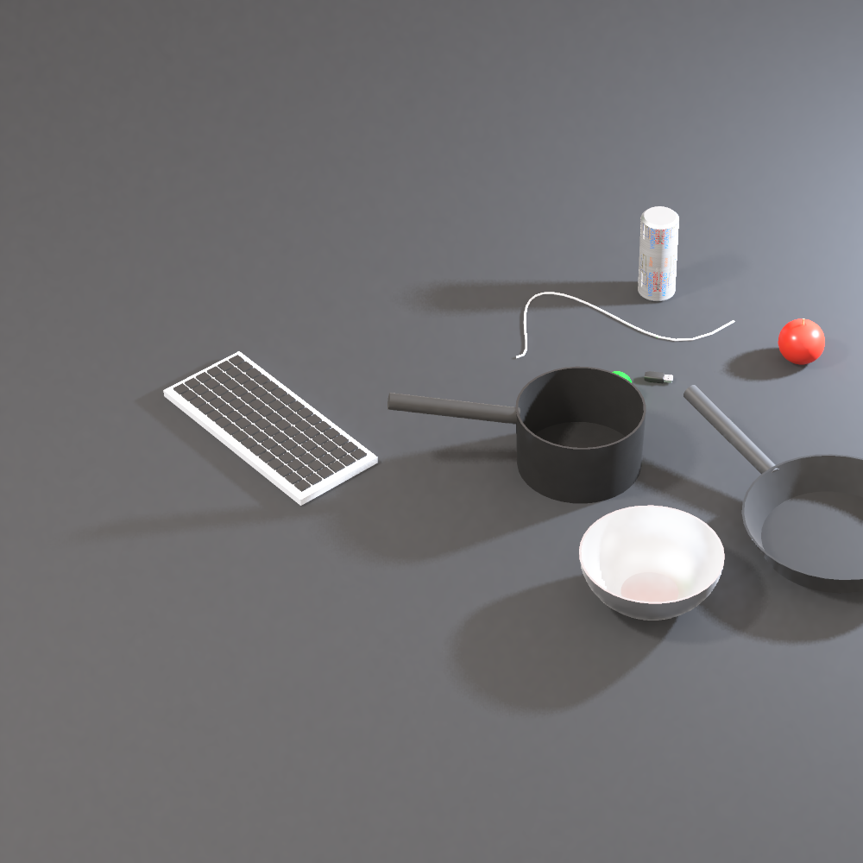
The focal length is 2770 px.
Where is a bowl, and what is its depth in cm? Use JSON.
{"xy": [651, 561], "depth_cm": 350.8}
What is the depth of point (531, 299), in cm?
393.9
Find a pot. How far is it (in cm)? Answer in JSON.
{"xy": [563, 431], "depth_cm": 371.4}
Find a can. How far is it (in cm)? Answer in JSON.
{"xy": [658, 254], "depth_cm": 387.7}
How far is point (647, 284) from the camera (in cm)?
391.7
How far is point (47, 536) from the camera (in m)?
3.57
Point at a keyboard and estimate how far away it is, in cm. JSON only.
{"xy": [270, 427], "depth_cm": 370.8}
